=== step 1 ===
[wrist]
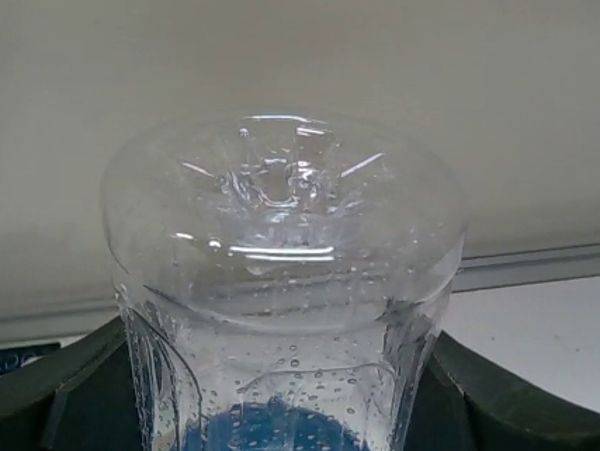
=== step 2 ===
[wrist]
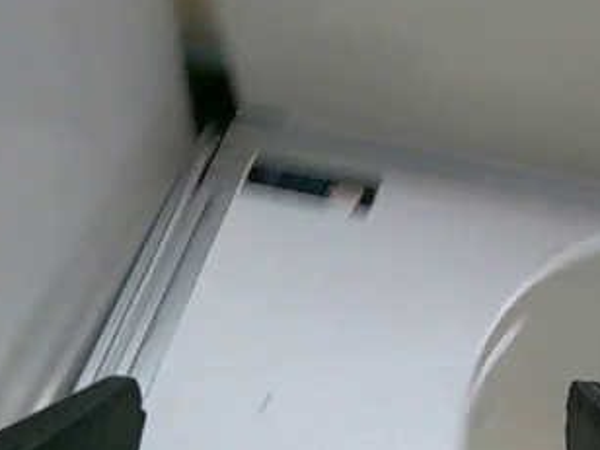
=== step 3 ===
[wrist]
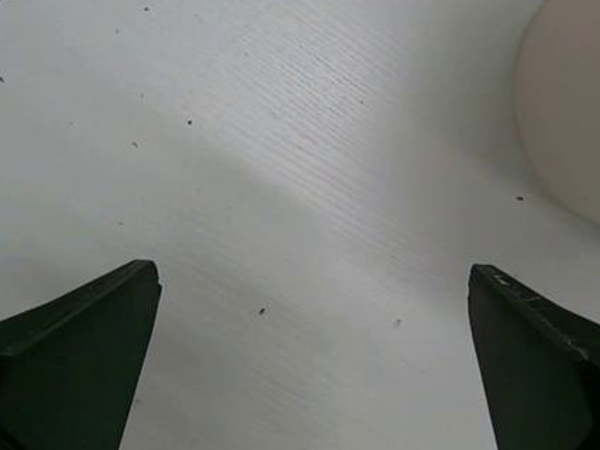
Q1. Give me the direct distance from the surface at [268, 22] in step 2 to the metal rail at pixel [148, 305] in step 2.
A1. approx. 24.1 cm

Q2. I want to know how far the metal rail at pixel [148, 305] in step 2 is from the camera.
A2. approx. 62.1 cm

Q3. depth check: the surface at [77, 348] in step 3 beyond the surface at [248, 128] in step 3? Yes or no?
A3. no

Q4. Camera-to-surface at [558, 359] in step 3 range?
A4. approx. 8.8 cm

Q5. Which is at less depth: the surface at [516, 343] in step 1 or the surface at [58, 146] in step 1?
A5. the surface at [58, 146] in step 1

